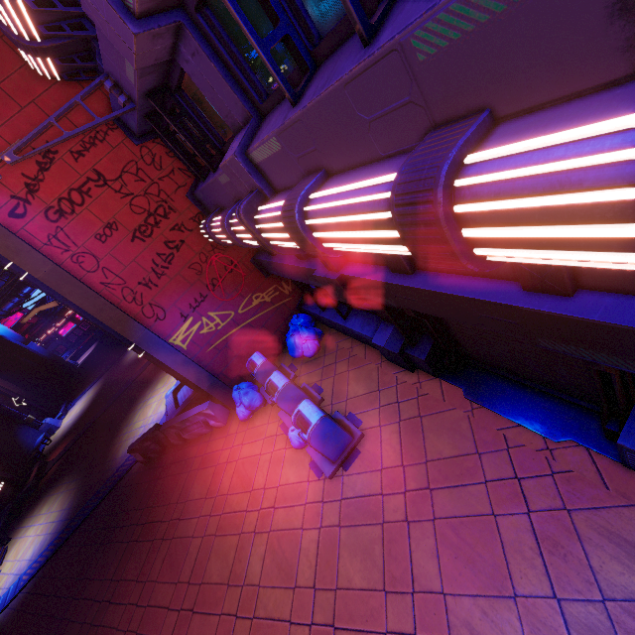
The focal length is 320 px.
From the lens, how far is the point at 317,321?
1088 cm

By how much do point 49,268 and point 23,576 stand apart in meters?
12.6

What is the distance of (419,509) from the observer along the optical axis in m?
5.16

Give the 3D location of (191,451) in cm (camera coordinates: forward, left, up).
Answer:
(1045, 413, -442)

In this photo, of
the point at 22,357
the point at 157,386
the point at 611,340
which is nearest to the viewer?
the point at 611,340

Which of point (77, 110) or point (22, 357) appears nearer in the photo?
point (77, 110)

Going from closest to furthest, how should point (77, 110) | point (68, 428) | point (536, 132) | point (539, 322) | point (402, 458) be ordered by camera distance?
point (536, 132), point (539, 322), point (402, 458), point (77, 110), point (68, 428)

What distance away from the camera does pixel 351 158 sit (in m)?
2.90

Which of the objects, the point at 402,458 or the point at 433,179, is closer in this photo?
the point at 433,179

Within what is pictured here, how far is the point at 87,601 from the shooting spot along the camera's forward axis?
876 cm

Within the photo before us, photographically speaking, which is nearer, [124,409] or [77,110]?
[77,110]

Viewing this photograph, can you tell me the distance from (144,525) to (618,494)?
36.7ft

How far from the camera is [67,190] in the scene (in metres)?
7.41

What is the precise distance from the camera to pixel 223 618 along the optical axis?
6004 millimetres

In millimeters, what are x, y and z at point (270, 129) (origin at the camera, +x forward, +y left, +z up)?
(3611, 536, 2139)

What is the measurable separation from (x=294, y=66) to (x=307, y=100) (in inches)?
43.4

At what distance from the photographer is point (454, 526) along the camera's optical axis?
471cm

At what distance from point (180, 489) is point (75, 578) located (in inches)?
176

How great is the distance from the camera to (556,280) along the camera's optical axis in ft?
8.73

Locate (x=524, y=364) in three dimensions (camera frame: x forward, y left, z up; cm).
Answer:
(493, -321, -73)

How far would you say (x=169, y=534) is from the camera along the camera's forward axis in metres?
8.50

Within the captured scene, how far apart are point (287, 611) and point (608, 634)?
14.6ft

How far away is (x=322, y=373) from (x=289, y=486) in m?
2.97
